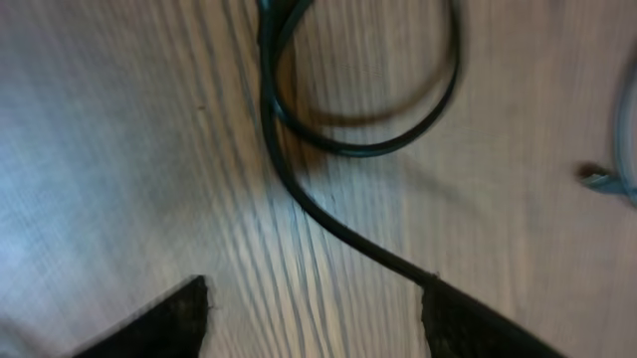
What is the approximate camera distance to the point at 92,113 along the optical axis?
10.6cm

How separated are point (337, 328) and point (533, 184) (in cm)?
13.0

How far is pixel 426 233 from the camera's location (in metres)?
0.163

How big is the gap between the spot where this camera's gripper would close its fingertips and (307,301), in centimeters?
6.7

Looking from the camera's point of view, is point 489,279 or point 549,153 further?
point 489,279

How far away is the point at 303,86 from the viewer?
122mm

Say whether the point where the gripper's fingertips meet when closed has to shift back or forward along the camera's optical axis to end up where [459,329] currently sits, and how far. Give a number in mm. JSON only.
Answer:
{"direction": "back", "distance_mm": 27}

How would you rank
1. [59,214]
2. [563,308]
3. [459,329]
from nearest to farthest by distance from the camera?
[459,329] < [59,214] < [563,308]

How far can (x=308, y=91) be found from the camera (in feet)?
0.403

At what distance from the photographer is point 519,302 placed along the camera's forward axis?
0.204 metres

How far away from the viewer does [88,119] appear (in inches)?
4.19

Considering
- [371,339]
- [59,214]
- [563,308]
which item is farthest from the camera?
[563,308]

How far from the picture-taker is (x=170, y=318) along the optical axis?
0.068 metres

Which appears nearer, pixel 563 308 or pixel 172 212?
pixel 172 212

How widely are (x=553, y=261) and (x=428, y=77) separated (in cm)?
15.2

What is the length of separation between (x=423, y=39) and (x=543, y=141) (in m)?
0.089

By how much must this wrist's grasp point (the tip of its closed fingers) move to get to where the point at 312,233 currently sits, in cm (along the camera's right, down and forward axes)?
(-0.2, -1.0, 4.9)

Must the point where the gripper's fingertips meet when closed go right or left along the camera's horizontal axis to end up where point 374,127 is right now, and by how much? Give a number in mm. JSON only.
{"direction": "right", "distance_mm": 24}

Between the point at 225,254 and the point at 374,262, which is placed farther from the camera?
the point at 374,262

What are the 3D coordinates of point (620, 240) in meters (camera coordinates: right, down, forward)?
(0.198, 0.040, 0.211)

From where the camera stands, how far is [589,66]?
15.5 cm

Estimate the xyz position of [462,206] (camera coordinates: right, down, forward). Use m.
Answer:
(0.072, 0.014, 0.163)

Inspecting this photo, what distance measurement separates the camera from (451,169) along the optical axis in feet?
0.504

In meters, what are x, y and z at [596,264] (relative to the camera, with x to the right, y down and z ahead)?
(0.184, 0.056, 0.213)

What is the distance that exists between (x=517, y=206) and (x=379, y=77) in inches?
4.32

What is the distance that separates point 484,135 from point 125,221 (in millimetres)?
158

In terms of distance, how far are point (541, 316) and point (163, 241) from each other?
239 mm
